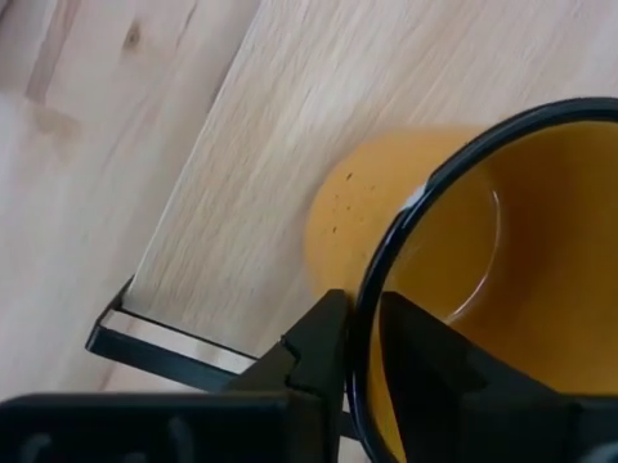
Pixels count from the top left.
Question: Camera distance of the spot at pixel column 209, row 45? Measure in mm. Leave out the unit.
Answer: 298

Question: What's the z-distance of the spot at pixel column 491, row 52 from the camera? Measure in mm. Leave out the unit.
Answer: 182

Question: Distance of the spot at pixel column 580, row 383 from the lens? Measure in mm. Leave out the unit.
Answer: 131

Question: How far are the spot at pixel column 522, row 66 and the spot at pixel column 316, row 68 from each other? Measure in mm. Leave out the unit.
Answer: 96

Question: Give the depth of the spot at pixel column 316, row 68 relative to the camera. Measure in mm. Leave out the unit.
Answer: 172

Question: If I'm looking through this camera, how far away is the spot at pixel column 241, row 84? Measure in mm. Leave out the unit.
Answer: 168

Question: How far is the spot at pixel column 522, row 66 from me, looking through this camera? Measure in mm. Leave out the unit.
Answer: 186

